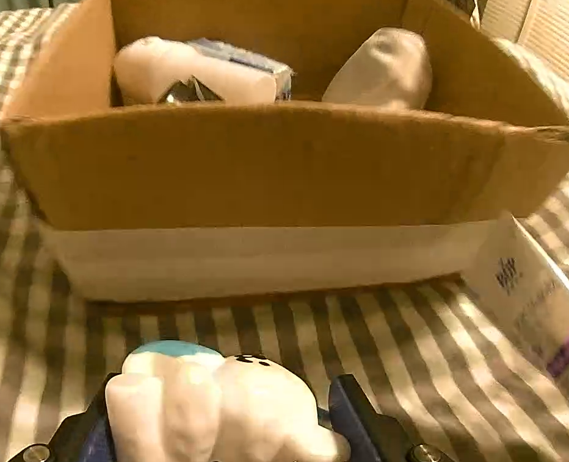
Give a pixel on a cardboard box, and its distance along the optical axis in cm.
(262,167), 9.7 centimetres
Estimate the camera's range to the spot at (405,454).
7.4 centimetres
